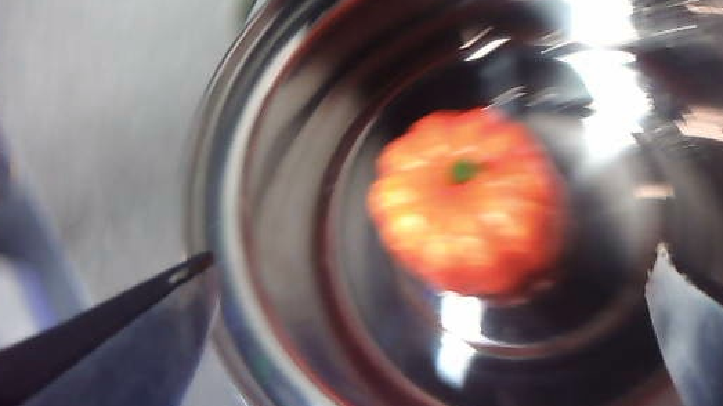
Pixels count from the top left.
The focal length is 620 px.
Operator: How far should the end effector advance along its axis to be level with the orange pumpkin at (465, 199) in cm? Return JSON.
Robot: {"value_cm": 10.2}
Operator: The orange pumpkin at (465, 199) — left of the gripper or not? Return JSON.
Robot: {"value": false}
